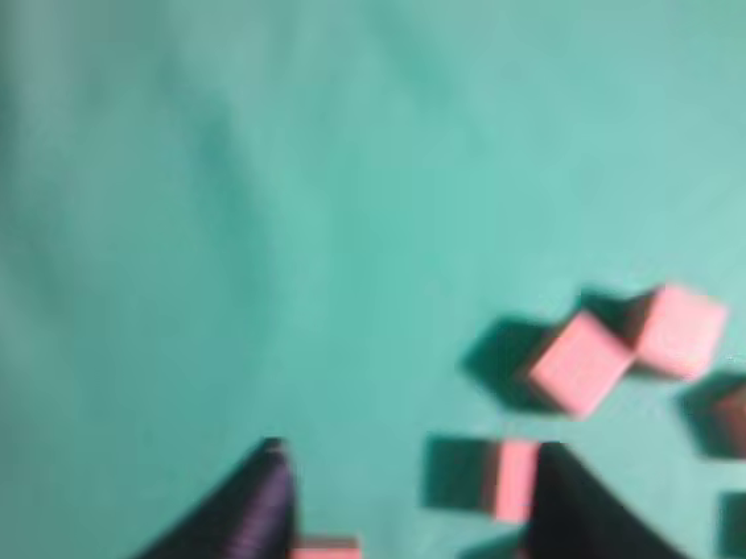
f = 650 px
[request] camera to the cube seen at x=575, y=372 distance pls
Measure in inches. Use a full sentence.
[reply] The camera sees the cube seen at x=575, y=372 at a depth of 10.0 inches.
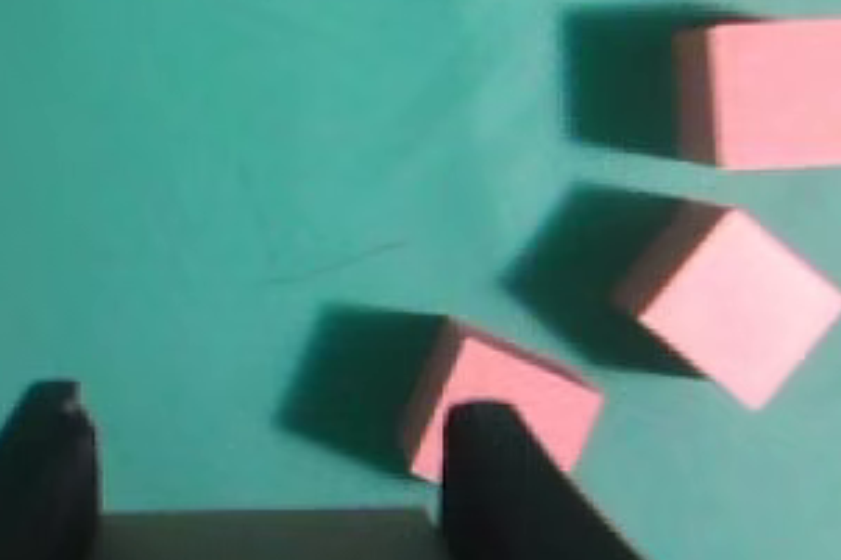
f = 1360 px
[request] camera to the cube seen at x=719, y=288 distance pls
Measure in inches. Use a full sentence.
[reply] The camera sees the cube seen at x=719, y=288 at a depth of 10.8 inches.
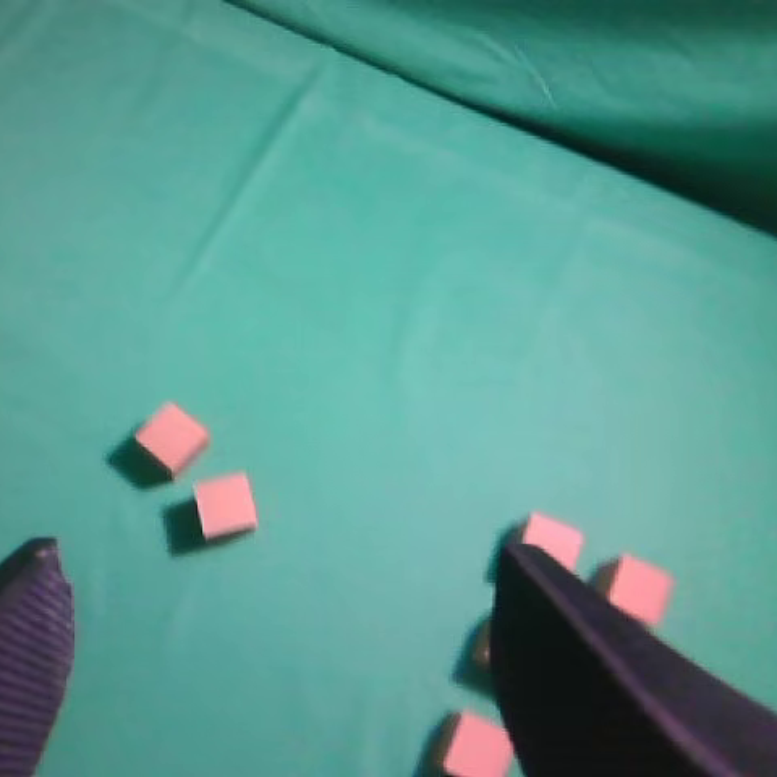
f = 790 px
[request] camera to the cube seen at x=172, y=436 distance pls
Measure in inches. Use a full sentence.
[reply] The camera sees the cube seen at x=172, y=436 at a depth of 17.8 inches.
